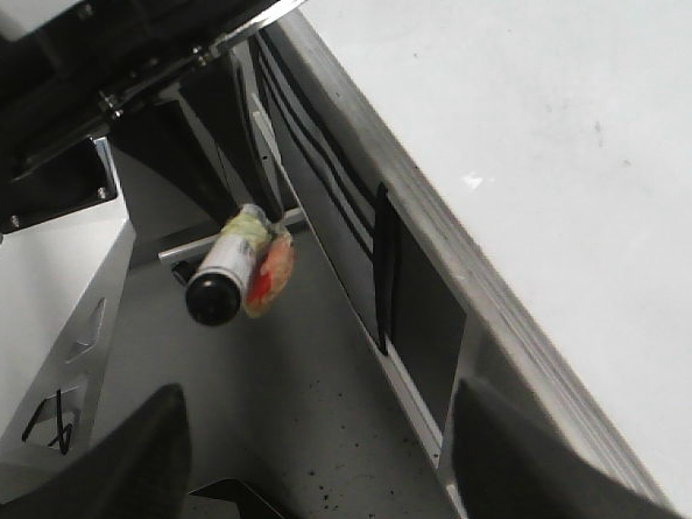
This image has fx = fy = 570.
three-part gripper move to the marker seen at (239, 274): 0.024m left / 0.011m up / 0.056m forward
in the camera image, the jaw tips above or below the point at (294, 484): above
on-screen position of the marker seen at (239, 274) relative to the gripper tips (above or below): above
